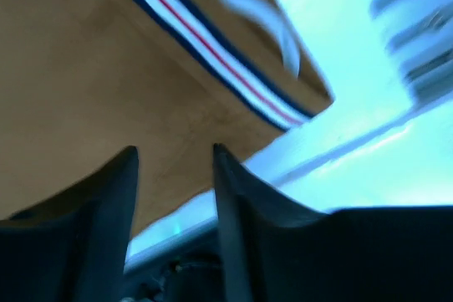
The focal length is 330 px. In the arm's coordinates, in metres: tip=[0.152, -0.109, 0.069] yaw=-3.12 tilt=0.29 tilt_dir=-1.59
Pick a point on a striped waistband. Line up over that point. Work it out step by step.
Striped waistband: at (211, 48)
Spot straight below the gripper: (177, 93)
Offset right in the picture ≈ 0.019 m
Offset up in the picture ≈ 0.028 m
Picture right, in the arm's axes = (cos(yaw), sin(yaw)) = (cos(-3.12), sin(-3.12)) = (-1.000, -0.022)
Picture up, in the arm's axes = (-sin(yaw), cos(yaw)) = (0.022, -1.000)
Move = offset right * picture right + offset up * picture up = 0.019 * (-1.000, -0.022) + 0.028 * (0.022, -1.000) = (-0.018, -0.028) m
Target = tip + move = (0.152, -0.109) + (-0.018, -0.028) = (0.134, -0.137) m
Distance to move = sqrt((-0.018)^2 + (-0.028)^2) = 0.033 m
Lined up before the move (within 0.02 m)? 0.033 >= 0.02, so no
